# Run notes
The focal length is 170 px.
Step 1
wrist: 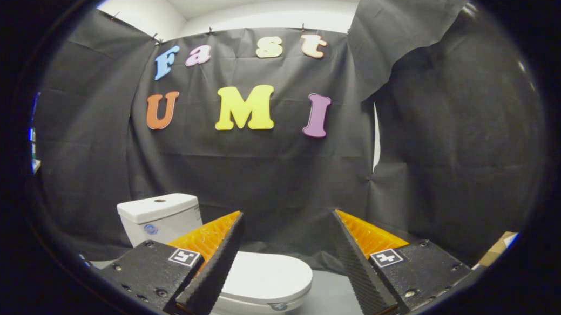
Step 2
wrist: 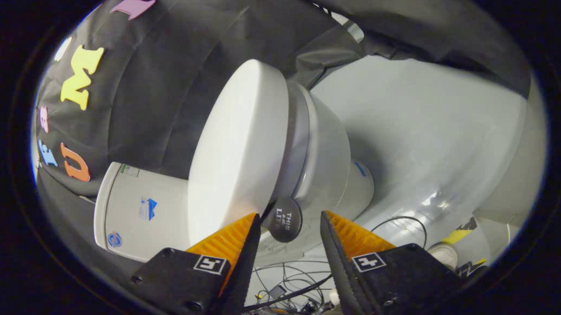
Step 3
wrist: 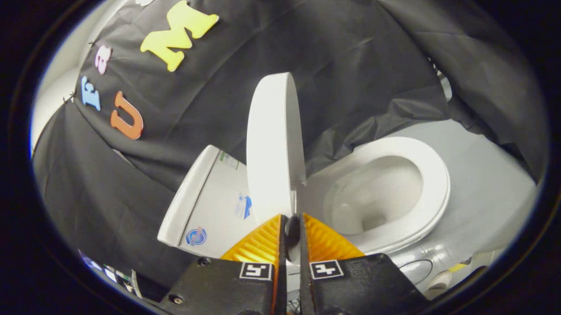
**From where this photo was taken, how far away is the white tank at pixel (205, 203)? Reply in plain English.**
Relative to the camera, the white tank at pixel (205, 203) sits at a depth of 40.5 cm.

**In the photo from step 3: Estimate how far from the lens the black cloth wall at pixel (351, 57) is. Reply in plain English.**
The distance between the camera and the black cloth wall at pixel (351, 57) comes out to 65.1 cm.

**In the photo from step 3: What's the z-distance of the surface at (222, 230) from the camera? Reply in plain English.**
As far as I can tell, the surface at (222, 230) is 39.5 cm from the camera.

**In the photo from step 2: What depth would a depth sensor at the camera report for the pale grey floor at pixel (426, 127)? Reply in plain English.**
The estimated depth of the pale grey floor at pixel (426, 127) from the camera is 26.0 cm.

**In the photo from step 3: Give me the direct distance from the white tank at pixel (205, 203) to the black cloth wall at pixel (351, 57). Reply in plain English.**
Measured point to point, the white tank at pixel (205, 203) and the black cloth wall at pixel (351, 57) are 90.0 cm apart.

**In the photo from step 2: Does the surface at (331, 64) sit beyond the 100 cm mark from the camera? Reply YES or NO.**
NO

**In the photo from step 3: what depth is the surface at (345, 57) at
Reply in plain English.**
Measured from the camera, the surface at (345, 57) is 66.3 cm away.

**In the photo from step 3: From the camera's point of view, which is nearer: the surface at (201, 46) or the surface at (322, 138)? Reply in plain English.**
Out of the surface at (201, 46) and the surface at (322, 138), closest to the camera is the surface at (201, 46).

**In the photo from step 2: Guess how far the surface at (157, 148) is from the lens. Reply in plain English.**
The depth at the surface at (157, 148) is 78.3 cm.

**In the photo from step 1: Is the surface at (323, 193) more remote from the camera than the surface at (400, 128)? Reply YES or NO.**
YES

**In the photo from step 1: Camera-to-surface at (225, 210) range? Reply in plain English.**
The distance between the camera and the surface at (225, 210) comes out to 111.2 cm.

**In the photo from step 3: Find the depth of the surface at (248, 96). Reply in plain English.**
The surface at (248, 96) is at a depth of 81.3 cm.

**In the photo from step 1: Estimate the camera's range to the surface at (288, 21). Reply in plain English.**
Seen from the camera, the surface at (288, 21) lies at a depth of 102.9 cm.

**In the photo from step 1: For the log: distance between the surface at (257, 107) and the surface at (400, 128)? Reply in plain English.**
The actual distance between the surface at (257, 107) and the surface at (400, 128) is close to 83.8 cm.

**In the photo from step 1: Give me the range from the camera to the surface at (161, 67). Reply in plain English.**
The surface at (161, 67) is at a depth of 106.0 cm.

